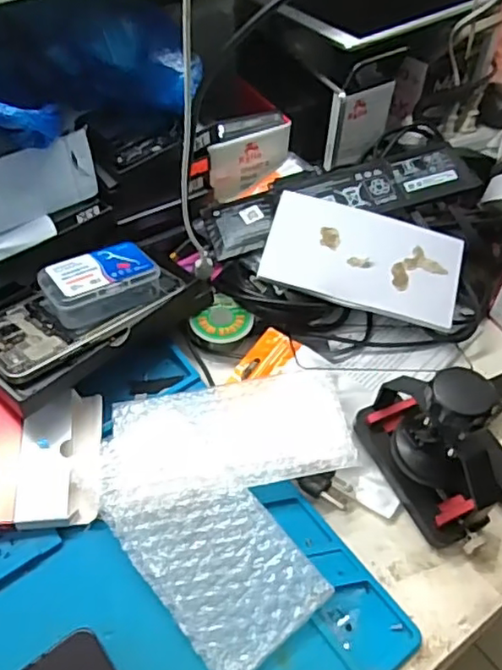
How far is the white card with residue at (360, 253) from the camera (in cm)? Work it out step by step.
Endpoints: (267, 235), (458, 288)
Real size ≈ 17.1 cm
Apparent size = √((458 − 267)² + (288 − 235)²) = 198 px
Focal length ≈ 610 px
Distance from the camera = focal length × real size ÷ apparent size = 610 × 17.1 ÷ 198 = 52.7 cm
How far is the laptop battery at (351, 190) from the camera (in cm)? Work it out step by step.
Endpoints: (207, 238), (466, 162)
Real size ≈ 24.9 cm
Apparent size = √((466 − 207)² + (238 − 162)²) = 270 px
Distance from the camera = focal length × real size ÷ apparent size = 610 × 24.9 ÷ 270 = 56.3 cm
